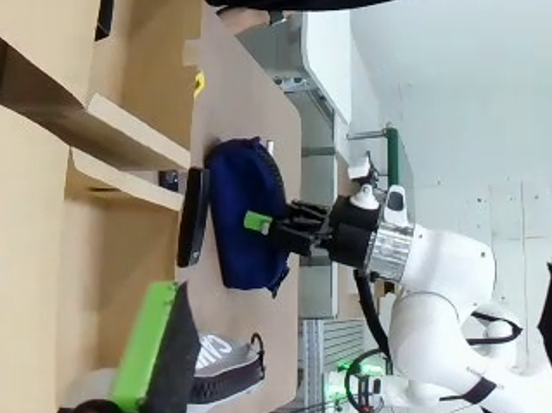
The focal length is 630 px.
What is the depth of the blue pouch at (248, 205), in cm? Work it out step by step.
Real size ~ 21.6 cm
Edge pixels: (241, 138), (257, 288)
Size in the image = sqrt((257 - 241)**2 + (288 - 138)**2) = 151 px
Distance from the camera = focal length * real size / size in the image = 630 * 21.6 / 151 = 90.1 cm
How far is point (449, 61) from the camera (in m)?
3.393
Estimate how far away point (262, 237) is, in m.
0.879
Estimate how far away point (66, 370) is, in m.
0.484
